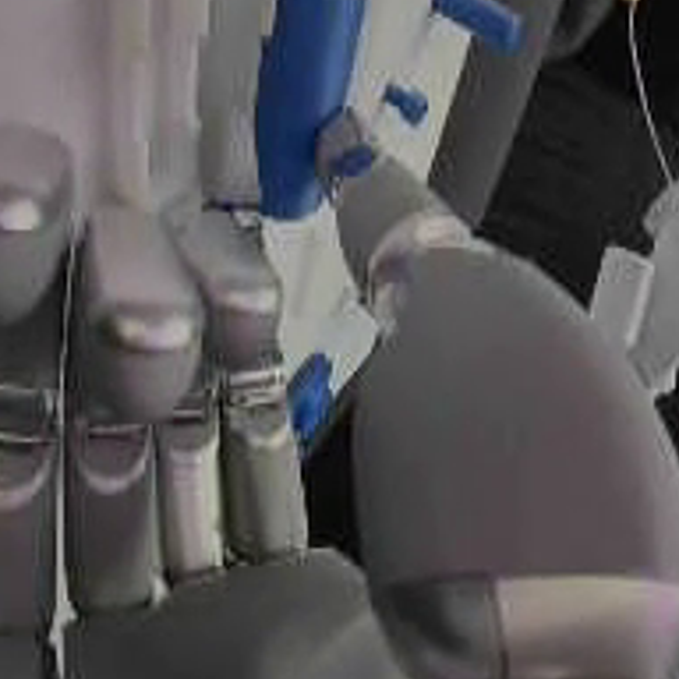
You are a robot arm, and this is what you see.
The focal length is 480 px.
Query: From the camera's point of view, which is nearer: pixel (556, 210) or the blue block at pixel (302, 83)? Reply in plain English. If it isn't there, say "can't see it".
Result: Looks like the blue block at pixel (302, 83).
